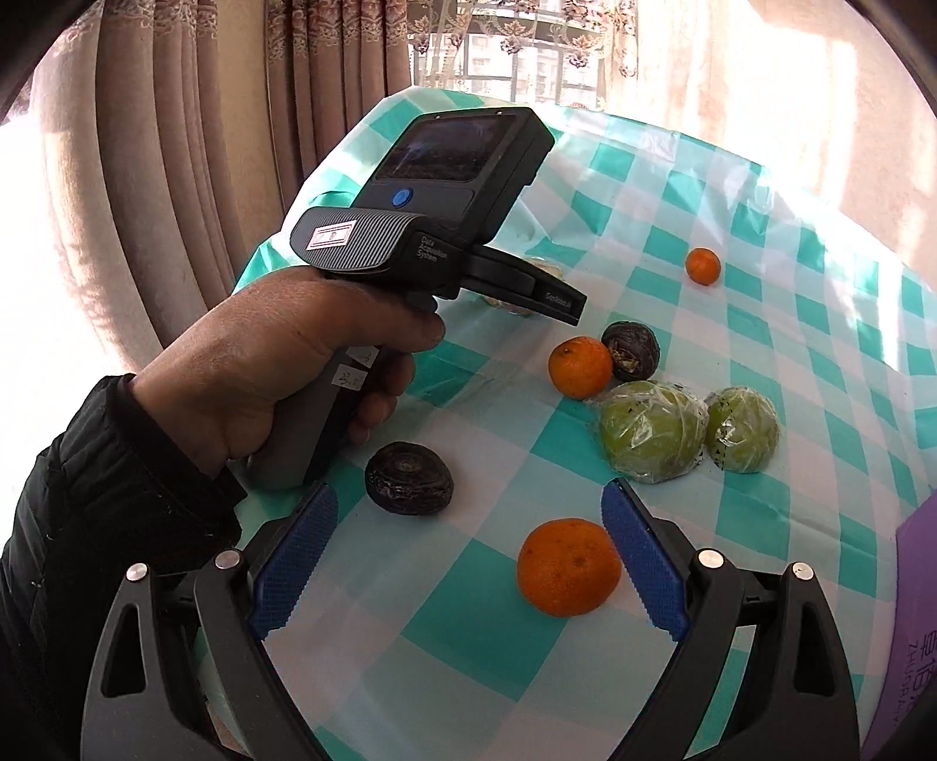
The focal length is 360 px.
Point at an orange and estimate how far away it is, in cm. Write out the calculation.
Location: (580, 363)
Opposite edges: (571, 339), (590, 396)
Size in the image = √((590 - 571)² + (396 - 339)²) = 60 px
Real size ≈ 3.4 cm
Distance from the camera = focal length × real size / size in the image = 360 × 3.4 / 60 = 20.4 cm
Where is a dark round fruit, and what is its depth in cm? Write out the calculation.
Location: (408, 479)
Opposite edges: (364, 478), (451, 478)
Size in the image = 451 - 364 = 87 px
Real size ≈ 3.8 cm
Distance from the camera = focal length × real size / size in the image = 360 × 3.8 / 87 = 15.7 cm
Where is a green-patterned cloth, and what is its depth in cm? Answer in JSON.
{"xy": [411, 651], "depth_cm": 11.6}
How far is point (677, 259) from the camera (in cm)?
37.3
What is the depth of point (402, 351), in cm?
16.1
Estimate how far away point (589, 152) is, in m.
0.42
